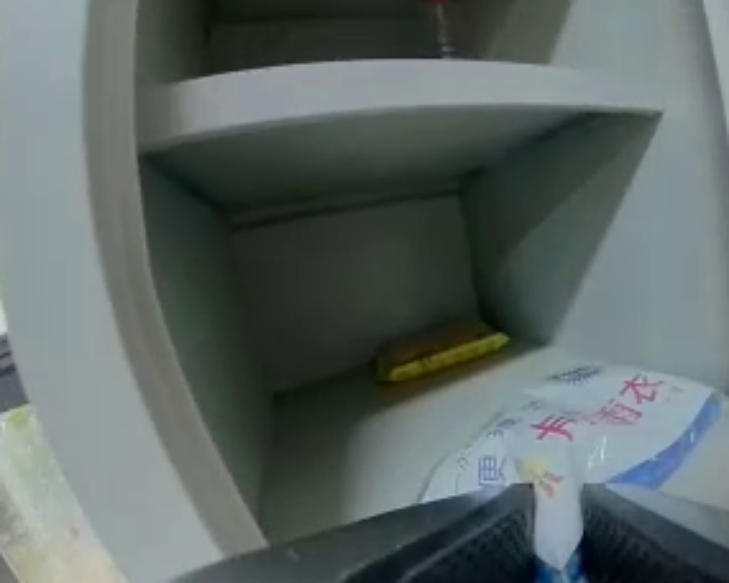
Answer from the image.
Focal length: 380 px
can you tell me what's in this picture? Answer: a gripper is holding a white plastic packet with red and blue chinese lettering in front of an open shelf compartment that has a flat yellow item near the back.
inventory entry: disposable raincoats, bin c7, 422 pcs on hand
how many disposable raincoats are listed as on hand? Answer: 422 pcs
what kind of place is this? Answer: it's an open compartment in a light-colored shelving unit.
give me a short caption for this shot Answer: a gripper holding a printed plastic packet at a cubby shelf.
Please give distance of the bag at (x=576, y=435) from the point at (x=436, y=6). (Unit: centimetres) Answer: 46.1
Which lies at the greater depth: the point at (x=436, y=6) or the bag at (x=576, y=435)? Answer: point at (x=436, y=6)
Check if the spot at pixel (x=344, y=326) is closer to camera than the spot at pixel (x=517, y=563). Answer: No
